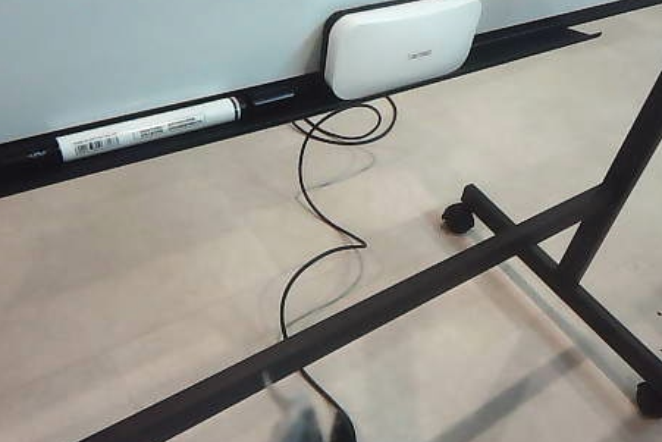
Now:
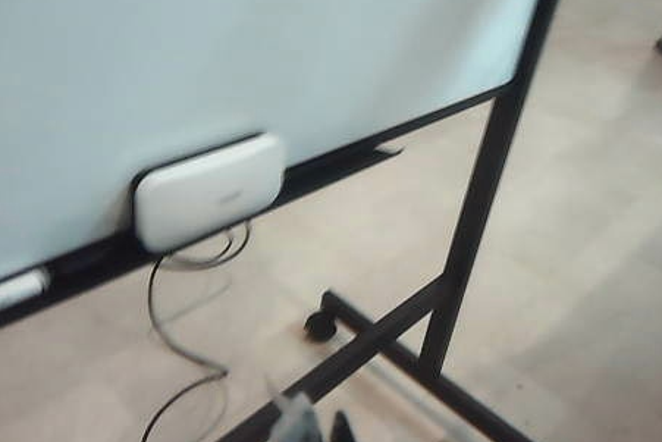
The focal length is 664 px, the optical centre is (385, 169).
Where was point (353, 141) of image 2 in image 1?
[547, 16]
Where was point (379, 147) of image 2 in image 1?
[574, 27]
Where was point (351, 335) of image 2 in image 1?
[489, 233]
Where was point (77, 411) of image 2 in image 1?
[228, 255]
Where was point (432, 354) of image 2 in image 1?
[574, 263]
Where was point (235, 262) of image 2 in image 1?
[380, 144]
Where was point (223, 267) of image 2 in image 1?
[368, 147]
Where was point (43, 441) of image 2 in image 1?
[197, 275]
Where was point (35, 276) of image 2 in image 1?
[230, 103]
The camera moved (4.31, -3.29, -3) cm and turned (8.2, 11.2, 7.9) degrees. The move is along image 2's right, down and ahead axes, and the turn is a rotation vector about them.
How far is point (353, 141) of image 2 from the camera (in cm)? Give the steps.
In image 1: (547, 16)
Lens distortion: small
Corrected for the turn = (547, 16) rotated by (-8.2, -11.2, -7.9) degrees = (397, 105)
Parallax in x = 397 - 353 = 44 px
Pixels from centre = 397 - 385 = 12 px
Depth = (focal length × move right - pixels from centre × move ahead) / parallax = (664 × 4.31 - 12 × (-3)) / 44 = (2861.84 - (-36)) / 44 = 2897.84 / 44 = 65.9 cm
